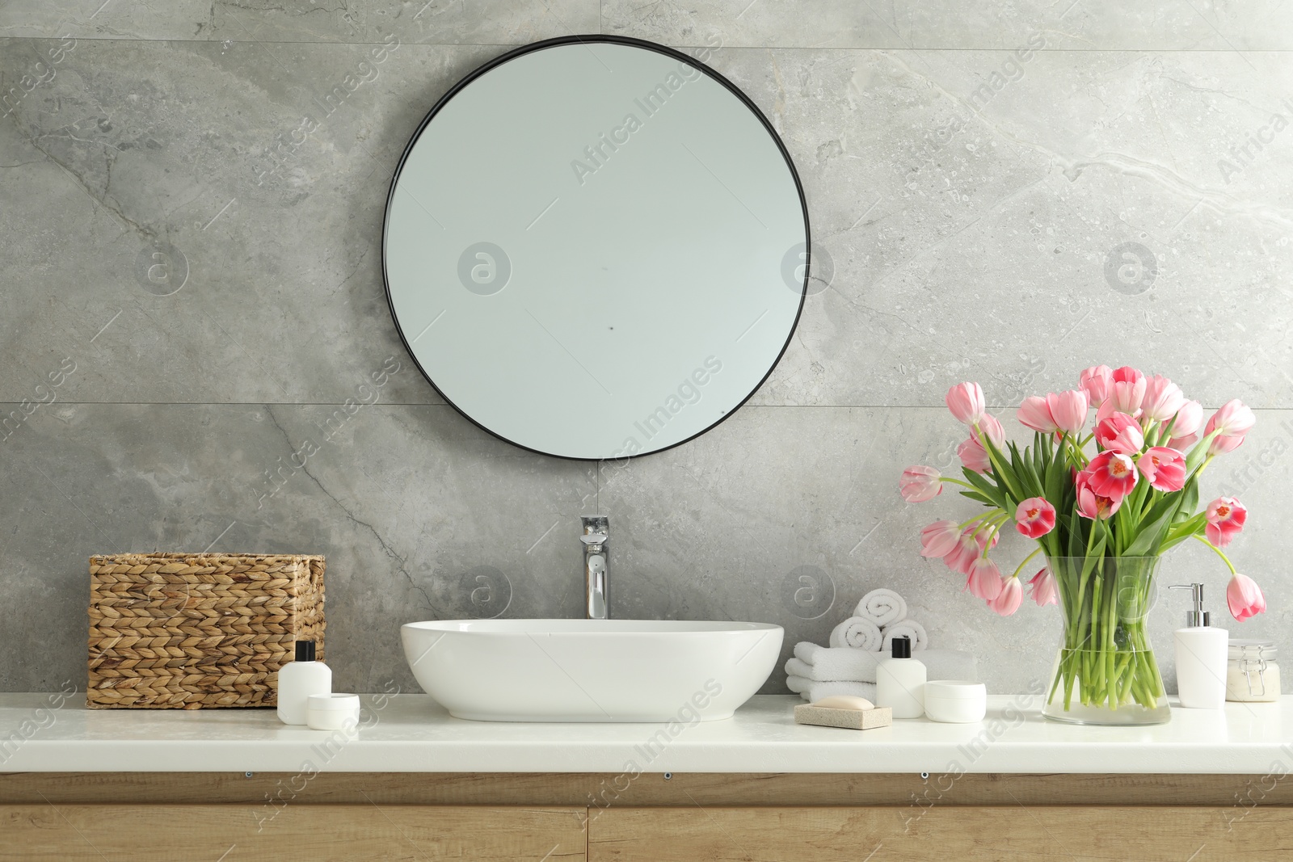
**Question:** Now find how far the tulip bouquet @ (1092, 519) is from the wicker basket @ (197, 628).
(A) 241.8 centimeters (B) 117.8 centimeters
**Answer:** B

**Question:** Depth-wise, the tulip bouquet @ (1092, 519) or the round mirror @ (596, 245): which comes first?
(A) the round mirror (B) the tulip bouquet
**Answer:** B

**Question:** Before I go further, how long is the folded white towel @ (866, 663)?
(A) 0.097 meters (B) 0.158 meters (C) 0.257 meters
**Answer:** C

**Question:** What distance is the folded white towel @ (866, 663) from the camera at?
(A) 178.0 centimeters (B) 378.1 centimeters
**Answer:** A

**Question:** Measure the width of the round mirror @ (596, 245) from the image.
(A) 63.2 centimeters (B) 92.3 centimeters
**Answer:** A

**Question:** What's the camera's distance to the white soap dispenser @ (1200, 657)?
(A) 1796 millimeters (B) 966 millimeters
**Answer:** A

